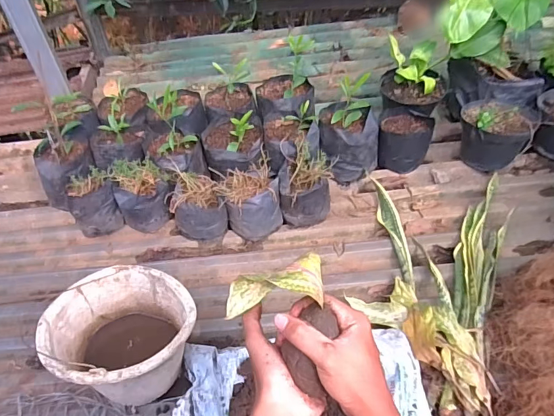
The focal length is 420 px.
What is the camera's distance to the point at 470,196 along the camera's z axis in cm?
105.8

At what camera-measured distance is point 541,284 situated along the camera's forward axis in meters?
0.739

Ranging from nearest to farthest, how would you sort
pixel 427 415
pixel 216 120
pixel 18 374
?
pixel 427 415 < pixel 18 374 < pixel 216 120

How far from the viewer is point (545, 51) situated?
46.39 inches

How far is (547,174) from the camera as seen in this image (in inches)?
42.87

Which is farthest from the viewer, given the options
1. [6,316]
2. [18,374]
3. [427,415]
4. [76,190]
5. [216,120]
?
[216,120]

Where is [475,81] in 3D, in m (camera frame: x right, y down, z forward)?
(0.518, -0.328, 1.177)

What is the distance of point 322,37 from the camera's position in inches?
66.42

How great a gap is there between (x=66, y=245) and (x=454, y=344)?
2.921ft

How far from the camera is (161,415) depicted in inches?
27.95

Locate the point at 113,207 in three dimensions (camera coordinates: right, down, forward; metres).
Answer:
(-0.393, -0.001, 0.985)

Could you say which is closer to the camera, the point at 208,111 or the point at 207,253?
the point at 207,253

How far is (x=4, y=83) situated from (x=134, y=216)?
3.300 ft

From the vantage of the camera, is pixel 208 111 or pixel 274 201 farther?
pixel 208 111

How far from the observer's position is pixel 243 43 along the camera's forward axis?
1679mm

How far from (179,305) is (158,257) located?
286 mm

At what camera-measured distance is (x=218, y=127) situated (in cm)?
107.2

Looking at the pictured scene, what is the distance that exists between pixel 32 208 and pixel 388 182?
95.3 cm

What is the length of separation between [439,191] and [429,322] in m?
0.423

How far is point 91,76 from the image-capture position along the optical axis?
5.192 feet

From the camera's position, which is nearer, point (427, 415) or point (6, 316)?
point (427, 415)

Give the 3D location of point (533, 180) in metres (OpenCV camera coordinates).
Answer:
(0.626, -0.066, 1.089)

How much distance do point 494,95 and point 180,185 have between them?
0.834 metres
